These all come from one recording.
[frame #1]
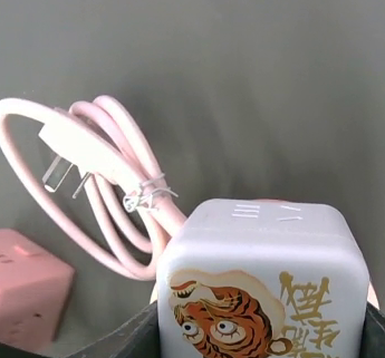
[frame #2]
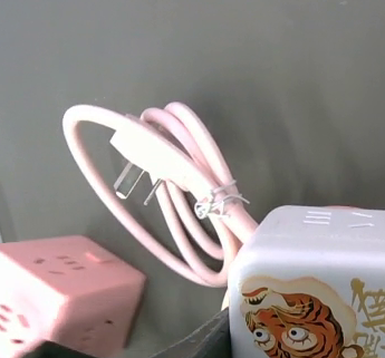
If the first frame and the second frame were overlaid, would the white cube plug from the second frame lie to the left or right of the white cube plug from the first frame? Right
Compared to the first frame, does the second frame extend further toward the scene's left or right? Left
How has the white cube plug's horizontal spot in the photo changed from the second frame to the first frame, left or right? Left
